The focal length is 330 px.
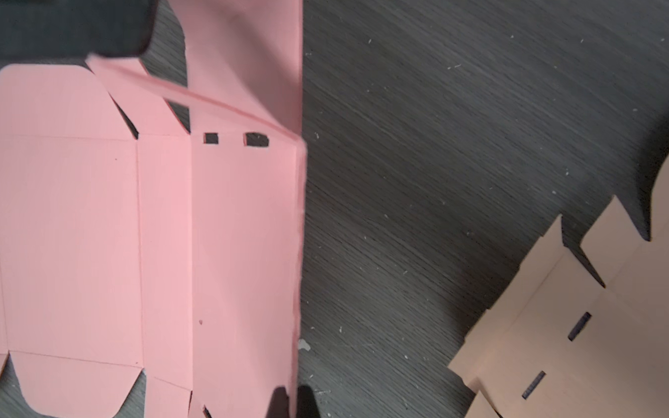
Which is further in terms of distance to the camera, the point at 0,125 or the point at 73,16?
the point at 0,125

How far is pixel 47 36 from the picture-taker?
5.6 centimetres

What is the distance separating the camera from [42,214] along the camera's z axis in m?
0.20

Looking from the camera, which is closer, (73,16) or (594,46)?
(73,16)

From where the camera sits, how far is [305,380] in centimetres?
21.9

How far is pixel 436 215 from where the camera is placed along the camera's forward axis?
0.755 feet

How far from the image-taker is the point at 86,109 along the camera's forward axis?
0.20 meters

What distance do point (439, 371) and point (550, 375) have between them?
0.222 feet

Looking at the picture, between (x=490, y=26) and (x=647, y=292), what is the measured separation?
187 mm

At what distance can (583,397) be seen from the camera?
0.752 feet

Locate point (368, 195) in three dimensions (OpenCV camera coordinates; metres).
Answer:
(0.021, -0.008, 0.228)

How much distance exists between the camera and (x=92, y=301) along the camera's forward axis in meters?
0.21

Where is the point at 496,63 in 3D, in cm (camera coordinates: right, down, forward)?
(10.5, -9.0, 23.9)

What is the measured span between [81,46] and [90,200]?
7.34 inches

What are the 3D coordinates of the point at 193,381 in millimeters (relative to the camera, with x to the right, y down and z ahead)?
(-91, 104, 203)

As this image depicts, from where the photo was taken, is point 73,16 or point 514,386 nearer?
point 73,16

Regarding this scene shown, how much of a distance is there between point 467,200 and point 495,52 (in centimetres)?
9.5

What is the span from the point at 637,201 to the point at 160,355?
0.32m

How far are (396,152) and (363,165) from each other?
0.077 feet

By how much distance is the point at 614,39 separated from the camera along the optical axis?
24.5cm

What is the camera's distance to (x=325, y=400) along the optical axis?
0.718 feet
